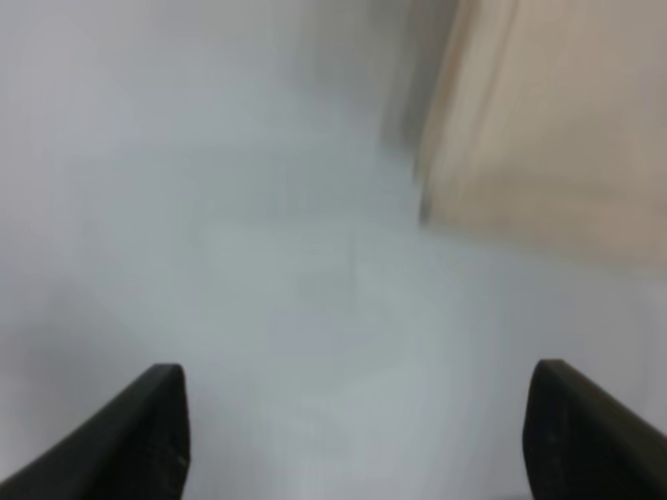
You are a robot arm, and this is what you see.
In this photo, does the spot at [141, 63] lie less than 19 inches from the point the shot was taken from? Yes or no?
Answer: yes
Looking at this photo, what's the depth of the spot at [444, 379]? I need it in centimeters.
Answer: 30.5 centimeters
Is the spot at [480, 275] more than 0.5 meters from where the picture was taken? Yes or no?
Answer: no
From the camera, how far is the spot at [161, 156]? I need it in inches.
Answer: 10.2 inches
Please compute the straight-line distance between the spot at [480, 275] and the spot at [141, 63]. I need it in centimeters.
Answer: 16.5 centimeters
